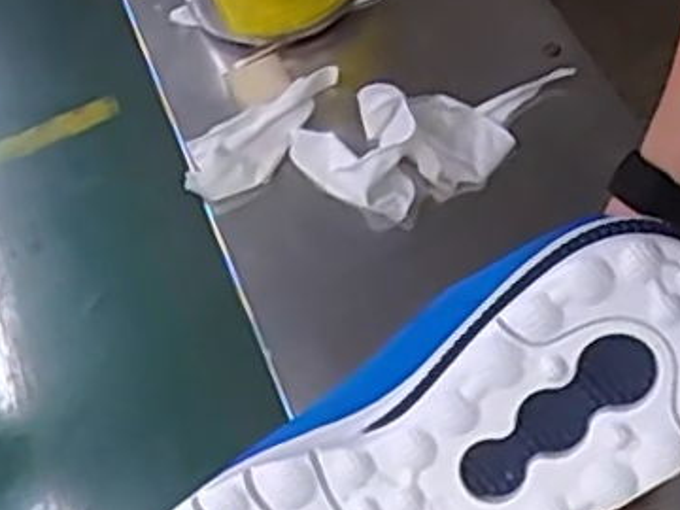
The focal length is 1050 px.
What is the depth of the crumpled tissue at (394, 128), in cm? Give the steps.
Opposite edges: (185, 187), (573, 69)
Actual span ~ 25.6 cm
Apparent span = sqrt((573 - 185)**2 + (187 - 69)**2) = 406 px
Depth = focal length * actual span / apparent span = 1050 * 25.6 / 406 = 66.2 cm
